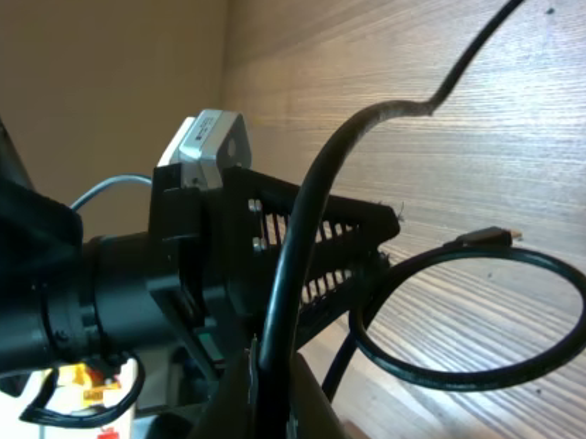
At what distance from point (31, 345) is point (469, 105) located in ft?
1.210

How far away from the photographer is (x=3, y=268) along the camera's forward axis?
0.185 metres

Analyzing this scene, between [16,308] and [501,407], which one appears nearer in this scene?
[16,308]

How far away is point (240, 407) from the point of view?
69 millimetres

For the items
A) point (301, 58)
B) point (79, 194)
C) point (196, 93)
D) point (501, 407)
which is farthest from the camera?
point (196, 93)

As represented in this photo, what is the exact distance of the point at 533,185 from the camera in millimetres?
351

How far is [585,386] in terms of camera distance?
0.322 meters

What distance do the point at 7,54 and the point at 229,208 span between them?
0.706 metres

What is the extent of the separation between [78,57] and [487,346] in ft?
2.387

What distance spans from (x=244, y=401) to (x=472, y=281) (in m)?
0.365

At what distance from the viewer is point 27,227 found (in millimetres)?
184

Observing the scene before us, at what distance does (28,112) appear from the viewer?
0.719 m

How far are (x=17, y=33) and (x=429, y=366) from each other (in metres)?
0.752

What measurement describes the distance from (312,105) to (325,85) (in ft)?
0.114

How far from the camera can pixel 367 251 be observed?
0.654ft

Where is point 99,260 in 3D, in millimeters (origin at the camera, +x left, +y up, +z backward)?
(85, -18, -196)

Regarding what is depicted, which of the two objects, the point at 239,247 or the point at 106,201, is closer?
the point at 239,247

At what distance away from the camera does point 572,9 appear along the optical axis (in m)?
0.326

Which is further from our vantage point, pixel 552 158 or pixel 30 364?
pixel 552 158

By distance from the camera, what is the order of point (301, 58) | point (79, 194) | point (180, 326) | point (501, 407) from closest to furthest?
point (180, 326)
point (501, 407)
point (301, 58)
point (79, 194)

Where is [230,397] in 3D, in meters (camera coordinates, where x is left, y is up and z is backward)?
(0.010, -0.028, -0.071)

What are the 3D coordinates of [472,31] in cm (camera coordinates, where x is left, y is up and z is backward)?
(-15.4, 16.2, -39.6)

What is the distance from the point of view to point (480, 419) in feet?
1.283
